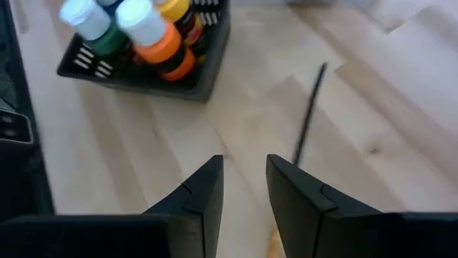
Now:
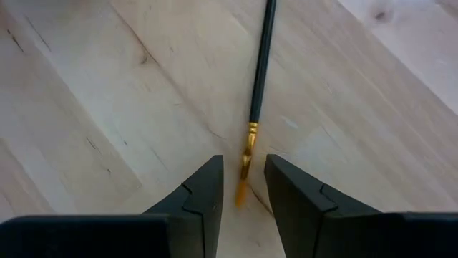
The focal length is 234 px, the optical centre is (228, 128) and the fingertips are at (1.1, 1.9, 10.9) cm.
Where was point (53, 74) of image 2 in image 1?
[171, 155]
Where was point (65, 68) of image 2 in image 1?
[179, 151]
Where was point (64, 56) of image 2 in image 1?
[179, 146]
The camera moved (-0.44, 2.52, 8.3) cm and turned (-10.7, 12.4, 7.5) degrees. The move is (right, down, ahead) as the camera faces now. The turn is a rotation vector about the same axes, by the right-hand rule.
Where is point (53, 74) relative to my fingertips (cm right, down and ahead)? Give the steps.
Same point in image 1: (171, 155)
Lens distortion: small
Without the rotation = (171, 155) rotated by (10.7, -12.4, -7.5) degrees = (116, 123)
Shift in x = 116 - 53 = 63 px
Pixels from centre = 116 - 228 = -112 px
Depth = (focal length * move right - pixels from centre * move ahead) / shift = (234 * (-0.44) - (-112) * 8.3) / 63 = (-102.96 - (-929.6)) / 63 = 826.64 / 63 = 13.1 cm
Right of the camera = (x - centre x) * depth / focal length = (53 - 228) * 13.1 / 234 = -9.8 cm
Down from the camera = (y - centre y) * depth / focal length = (74 - 128) * 13.1 / 234 = -3.0 cm
Offset = (right, down, depth) - fingertips = (-9.8, -3.0, 13.1) - (1.1, 1.9, 10.9) = (-10.9, -4.9, 2.2) cm
If I closed now, would that point be between the fingertips? no
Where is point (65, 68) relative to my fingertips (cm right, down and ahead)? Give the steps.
Same point in image 1: (179, 151)
Lens distortion: small
Without the rotation = (179, 151) rotated by (10.7, -12.4, -7.5) degrees = (124, 117)
Shift in x = 124 - 65 = 59 px
Pixels from centre = 124 - 228 = -104 px
Depth = (focal length * move right - pixels from centre * move ahead) / shift = (234 * (-0.44) - (-104) * 8.3) / 59 = (-102.96 - (-863.2)) / 59 = 760.24 / 59 = 12.9 cm
Right of the camera = (x - centre x) * depth / focal length = (65 - 228) * 12.9 / 234 = -9.0 cm
Down from the camera = (y - centre y) * depth / focal length = (68 - 128) * 12.9 / 234 = -3.3 cm
Offset = (right, down, depth) - fingertips = (-9.0, -3.3, 12.9) - (1.1, 1.9, 10.9) = (-10.1, -5.2, 2.0) cm
If I closed now, would that point be between the fingertips? no
